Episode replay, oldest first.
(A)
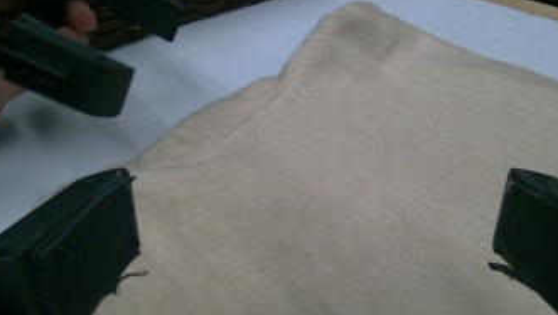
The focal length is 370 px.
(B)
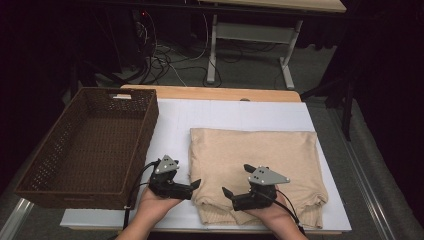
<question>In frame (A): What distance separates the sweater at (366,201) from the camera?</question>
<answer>17.8 centimetres</answer>
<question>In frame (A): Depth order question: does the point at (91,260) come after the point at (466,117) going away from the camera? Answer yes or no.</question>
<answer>No</answer>
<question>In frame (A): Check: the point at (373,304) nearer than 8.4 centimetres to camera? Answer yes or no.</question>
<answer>No</answer>
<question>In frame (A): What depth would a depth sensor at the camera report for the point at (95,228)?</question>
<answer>7.2 centimetres</answer>
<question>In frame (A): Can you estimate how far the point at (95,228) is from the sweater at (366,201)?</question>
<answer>13.2 centimetres</answer>
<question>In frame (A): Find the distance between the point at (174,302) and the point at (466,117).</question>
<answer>18.4 centimetres</answer>
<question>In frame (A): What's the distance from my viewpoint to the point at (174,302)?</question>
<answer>14.6 centimetres</answer>
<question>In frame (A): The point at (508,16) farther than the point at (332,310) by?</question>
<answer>22.4 centimetres</answer>
